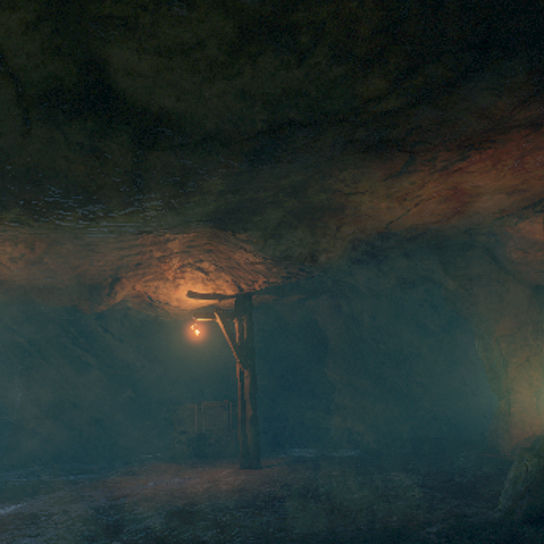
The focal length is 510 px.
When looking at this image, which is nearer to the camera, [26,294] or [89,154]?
[89,154]

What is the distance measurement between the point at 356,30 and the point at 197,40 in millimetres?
1423

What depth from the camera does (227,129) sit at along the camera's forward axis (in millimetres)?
5734

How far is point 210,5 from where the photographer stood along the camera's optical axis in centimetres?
400

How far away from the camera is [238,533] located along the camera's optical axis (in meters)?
7.94

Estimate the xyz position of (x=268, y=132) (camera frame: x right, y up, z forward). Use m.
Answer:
(-0.03, 1.67, 5.84)

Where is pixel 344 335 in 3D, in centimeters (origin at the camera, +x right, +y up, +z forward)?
(252, -206, 1749)

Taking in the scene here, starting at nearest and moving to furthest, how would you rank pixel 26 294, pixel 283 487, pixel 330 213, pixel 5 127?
pixel 5 127, pixel 330 213, pixel 283 487, pixel 26 294

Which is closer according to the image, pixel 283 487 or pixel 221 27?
pixel 221 27

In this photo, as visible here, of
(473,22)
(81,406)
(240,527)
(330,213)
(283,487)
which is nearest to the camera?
(473,22)

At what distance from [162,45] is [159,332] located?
17.8m

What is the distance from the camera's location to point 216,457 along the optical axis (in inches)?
680

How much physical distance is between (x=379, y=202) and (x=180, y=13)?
17.5ft

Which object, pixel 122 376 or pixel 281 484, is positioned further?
pixel 122 376

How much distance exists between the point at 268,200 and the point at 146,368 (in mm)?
15424

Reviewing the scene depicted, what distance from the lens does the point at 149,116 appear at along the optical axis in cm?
551

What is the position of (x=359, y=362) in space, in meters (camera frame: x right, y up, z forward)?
(3.00, -2.95, 17.49)

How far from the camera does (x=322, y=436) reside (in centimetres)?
1918

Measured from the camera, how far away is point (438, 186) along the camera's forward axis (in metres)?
8.15

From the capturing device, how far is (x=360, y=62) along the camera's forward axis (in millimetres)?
4716

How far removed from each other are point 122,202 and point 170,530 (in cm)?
518

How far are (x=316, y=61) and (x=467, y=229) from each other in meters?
8.24

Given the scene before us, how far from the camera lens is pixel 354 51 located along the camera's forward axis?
456 centimetres
